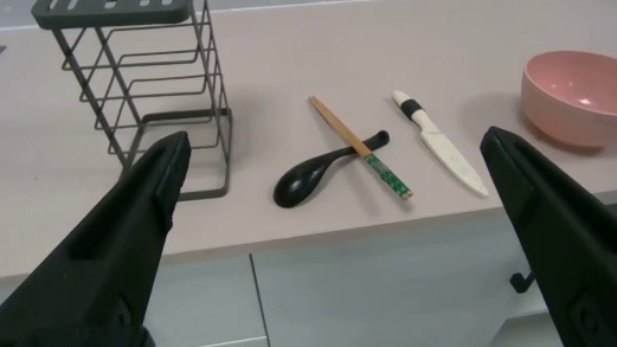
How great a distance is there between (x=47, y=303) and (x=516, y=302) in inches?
26.23

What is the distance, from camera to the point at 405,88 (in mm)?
559

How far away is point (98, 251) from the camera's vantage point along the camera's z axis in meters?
0.086

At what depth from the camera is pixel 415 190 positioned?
409 millimetres

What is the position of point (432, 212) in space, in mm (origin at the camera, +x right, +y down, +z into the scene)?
(124, 39, 384)

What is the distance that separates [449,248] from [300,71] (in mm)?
338

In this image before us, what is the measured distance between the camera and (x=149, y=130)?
19.42 inches

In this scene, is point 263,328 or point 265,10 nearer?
point 263,328

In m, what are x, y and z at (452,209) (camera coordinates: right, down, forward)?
(0.145, 0.036, 0.388)

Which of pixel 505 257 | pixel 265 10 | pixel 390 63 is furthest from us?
pixel 265 10

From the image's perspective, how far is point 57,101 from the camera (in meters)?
0.555

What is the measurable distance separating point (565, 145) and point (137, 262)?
50.8 cm

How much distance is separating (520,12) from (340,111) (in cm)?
52.2

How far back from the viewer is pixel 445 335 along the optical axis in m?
0.638

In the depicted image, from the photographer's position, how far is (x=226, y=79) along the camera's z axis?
0.588 meters

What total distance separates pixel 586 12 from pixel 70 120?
3.138ft

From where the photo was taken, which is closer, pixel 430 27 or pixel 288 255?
pixel 288 255

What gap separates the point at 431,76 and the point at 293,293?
1.232 feet

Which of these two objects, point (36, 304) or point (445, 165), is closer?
point (36, 304)

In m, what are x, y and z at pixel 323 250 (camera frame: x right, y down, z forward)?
(0.016, 0.080, 0.407)

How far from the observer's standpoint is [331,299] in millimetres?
486

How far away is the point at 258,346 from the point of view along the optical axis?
21.67 inches

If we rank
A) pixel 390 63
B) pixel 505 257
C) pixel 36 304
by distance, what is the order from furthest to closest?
1. pixel 390 63
2. pixel 505 257
3. pixel 36 304
